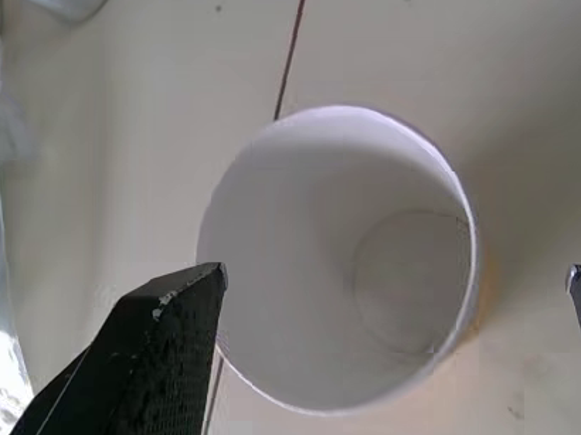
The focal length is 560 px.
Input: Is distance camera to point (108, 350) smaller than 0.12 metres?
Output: yes
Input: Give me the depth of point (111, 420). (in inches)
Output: approx. 2.4 inches
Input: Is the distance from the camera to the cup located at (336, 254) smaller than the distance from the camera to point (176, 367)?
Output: no
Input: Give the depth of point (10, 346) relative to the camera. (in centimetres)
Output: approx. 29.0 centimetres
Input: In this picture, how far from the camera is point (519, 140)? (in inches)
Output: approx. 7.4 inches
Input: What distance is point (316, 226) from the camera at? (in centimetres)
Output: approx. 18.6 centimetres
